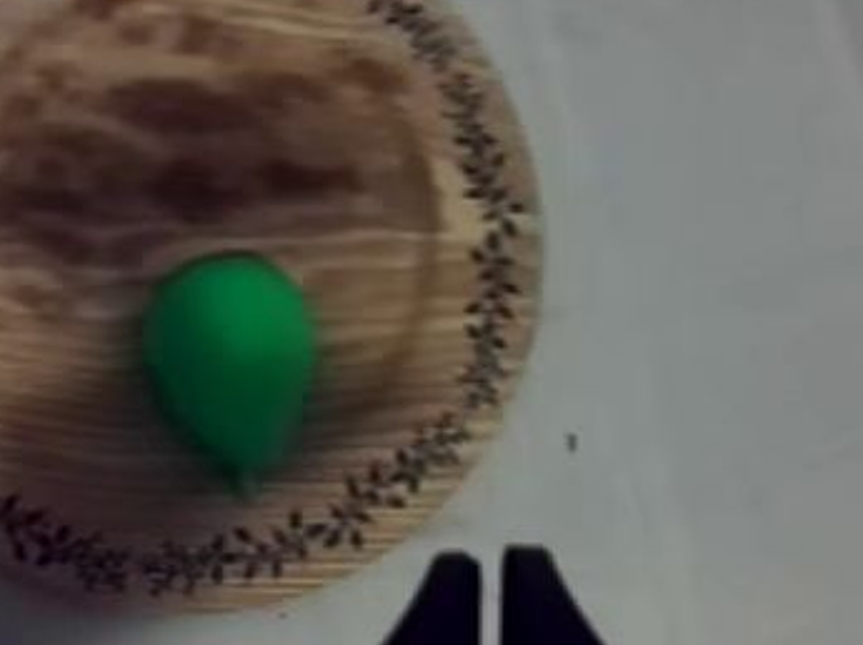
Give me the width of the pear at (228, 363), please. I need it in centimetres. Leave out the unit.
7.1
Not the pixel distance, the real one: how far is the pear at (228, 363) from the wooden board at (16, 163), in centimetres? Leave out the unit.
12.6
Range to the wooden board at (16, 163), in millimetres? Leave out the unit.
339
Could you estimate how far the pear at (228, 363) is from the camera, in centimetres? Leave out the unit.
32.6
